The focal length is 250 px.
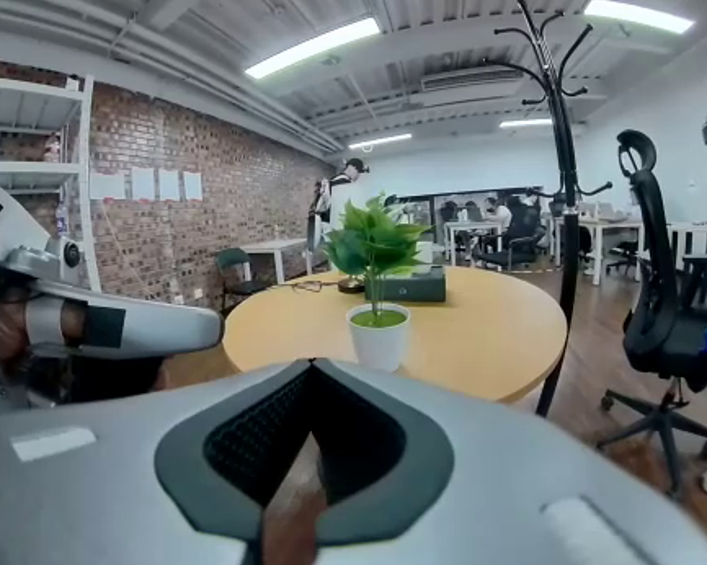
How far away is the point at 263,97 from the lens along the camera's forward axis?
2.255 metres

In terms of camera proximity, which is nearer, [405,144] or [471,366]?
[471,366]

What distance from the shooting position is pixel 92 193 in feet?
3.726

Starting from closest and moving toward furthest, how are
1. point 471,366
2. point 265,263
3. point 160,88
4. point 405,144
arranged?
point 471,366 → point 160,88 → point 265,263 → point 405,144

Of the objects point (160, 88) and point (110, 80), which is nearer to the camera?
point (110, 80)

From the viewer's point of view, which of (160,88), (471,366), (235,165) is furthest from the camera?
(235,165)

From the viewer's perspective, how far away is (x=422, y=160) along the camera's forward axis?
15.358 ft

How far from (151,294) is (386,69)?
3734mm

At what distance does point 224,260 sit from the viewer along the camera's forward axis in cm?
227.8

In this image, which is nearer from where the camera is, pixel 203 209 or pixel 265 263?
pixel 203 209

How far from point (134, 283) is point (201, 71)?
2036 mm

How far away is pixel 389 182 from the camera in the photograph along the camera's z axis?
16.440 feet

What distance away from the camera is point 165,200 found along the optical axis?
5.784 feet

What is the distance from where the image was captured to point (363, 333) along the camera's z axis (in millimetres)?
398

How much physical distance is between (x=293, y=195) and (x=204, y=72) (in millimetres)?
2382

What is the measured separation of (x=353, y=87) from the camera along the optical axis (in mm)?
2895

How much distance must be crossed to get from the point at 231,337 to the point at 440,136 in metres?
5.259

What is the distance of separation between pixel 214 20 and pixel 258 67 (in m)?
0.752

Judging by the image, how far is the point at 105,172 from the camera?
1.197 meters

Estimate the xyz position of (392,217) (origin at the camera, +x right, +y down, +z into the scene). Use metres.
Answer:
(0.057, -0.090, 0.344)

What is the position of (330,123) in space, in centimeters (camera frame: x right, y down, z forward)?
(-32.8, -264.0, 358.8)

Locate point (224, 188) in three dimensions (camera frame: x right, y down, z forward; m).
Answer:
(-1.462, -1.046, 2.439)

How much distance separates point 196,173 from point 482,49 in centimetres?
365.6
